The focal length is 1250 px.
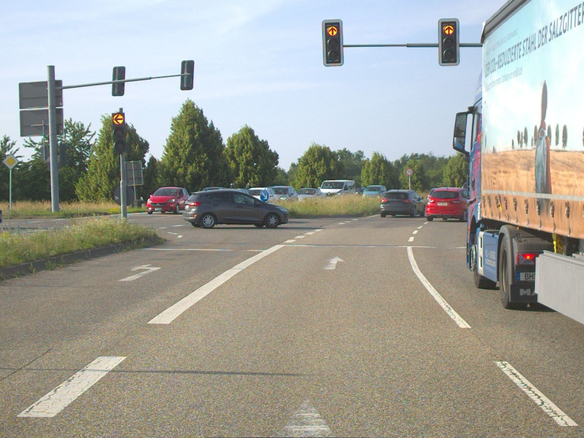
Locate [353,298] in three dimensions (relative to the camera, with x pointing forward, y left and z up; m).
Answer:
(18.00, -0.89, -1.13)

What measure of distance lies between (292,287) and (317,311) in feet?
12.7

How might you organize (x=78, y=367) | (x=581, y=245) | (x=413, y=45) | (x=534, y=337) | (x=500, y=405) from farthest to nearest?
(x=413, y=45) → (x=534, y=337) → (x=581, y=245) → (x=78, y=367) → (x=500, y=405)

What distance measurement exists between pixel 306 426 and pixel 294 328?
575 centimetres

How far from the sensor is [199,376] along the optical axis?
10121mm

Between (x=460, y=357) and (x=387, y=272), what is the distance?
456 inches

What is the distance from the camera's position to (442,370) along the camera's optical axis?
1071cm

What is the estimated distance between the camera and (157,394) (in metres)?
9.28

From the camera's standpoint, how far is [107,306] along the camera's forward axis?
53.2ft

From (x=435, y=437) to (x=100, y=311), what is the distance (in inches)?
330

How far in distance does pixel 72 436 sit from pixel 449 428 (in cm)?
238

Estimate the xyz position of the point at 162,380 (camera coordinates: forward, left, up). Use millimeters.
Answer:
(10104, 1049, -1295)

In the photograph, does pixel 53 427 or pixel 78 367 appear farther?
pixel 78 367

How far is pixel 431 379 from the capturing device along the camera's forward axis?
1022 cm

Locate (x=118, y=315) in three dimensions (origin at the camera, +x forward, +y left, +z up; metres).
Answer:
(15.17, 2.11, -1.16)

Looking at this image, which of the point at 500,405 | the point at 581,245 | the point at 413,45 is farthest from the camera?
the point at 413,45

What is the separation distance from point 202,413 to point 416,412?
1.48 metres

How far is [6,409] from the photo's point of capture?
8628mm

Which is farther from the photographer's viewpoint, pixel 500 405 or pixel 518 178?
pixel 518 178

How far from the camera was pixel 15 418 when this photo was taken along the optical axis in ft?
27.4

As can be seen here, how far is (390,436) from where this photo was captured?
7.82 m

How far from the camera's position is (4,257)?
71.5ft

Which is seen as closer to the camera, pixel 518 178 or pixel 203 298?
pixel 518 178
